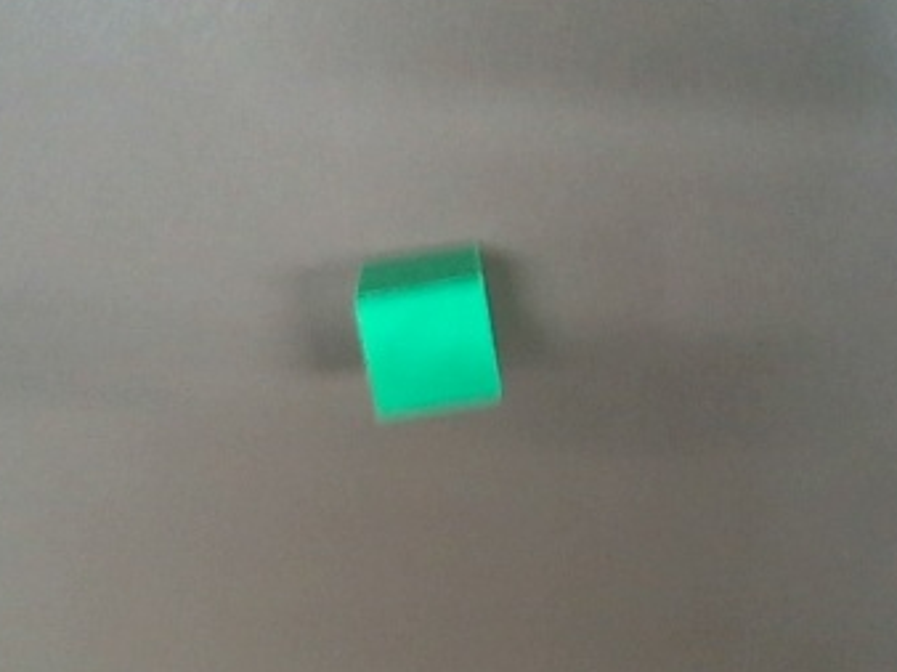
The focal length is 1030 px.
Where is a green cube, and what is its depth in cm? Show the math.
Pixel: (425, 336)
Edge pixels: (414, 254), (438, 412)
Apparent size = √((438 − 414)² + (412 − 254)²) = 160 px
True size ≈ 4.5 cm
Depth = focal length × true size ÷ apparent size = 1030 × 4.5 ÷ 160 = 29.0 cm
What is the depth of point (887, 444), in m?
0.325
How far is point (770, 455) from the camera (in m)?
0.326
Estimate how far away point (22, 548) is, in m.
0.331
